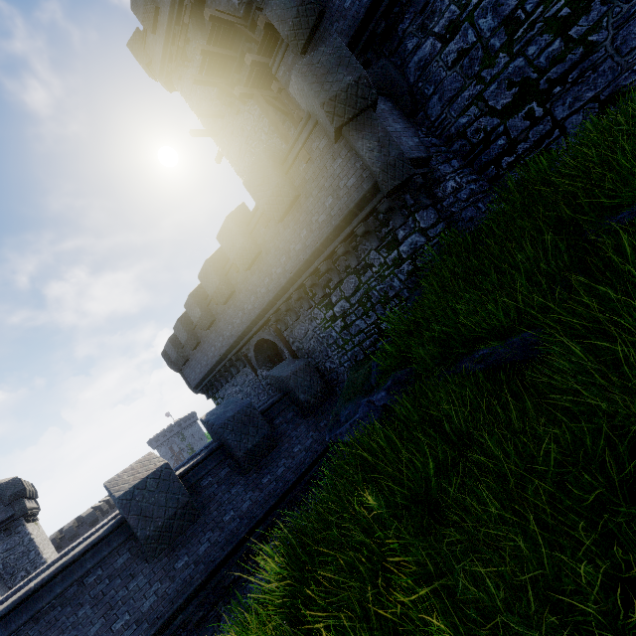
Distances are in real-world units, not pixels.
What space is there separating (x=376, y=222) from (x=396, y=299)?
241 centimetres

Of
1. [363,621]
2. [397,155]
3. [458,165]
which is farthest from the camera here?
[458,165]

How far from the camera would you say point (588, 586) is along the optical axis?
8.21 feet

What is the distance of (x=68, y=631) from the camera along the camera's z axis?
685 centimetres

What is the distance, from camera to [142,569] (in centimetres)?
790

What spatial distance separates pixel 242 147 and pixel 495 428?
18.6 meters

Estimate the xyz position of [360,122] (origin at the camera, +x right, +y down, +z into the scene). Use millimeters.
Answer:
(1075, -4970, 8094)

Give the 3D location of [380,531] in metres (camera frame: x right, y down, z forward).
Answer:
(0.81, 2.78, 4.14)

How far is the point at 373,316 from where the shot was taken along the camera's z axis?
10664 millimetres

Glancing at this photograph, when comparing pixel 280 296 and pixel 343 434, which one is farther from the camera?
pixel 280 296

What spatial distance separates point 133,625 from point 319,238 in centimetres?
1102

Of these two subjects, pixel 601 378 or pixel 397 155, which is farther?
pixel 397 155

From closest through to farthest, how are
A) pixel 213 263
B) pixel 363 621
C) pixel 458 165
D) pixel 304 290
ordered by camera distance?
pixel 363 621, pixel 458 165, pixel 304 290, pixel 213 263

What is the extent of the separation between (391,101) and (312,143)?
117 inches

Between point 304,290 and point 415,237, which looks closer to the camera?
point 415,237

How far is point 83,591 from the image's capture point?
7223mm

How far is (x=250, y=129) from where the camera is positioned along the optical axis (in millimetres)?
16812

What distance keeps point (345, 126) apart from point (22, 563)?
39343 mm

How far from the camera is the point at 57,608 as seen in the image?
272 inches

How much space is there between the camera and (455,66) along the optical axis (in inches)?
353

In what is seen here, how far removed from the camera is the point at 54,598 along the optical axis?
6898mm

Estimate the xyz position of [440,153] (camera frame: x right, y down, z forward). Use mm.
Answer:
(3666, -4913, 9500)

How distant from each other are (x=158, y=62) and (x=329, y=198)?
17.6 m
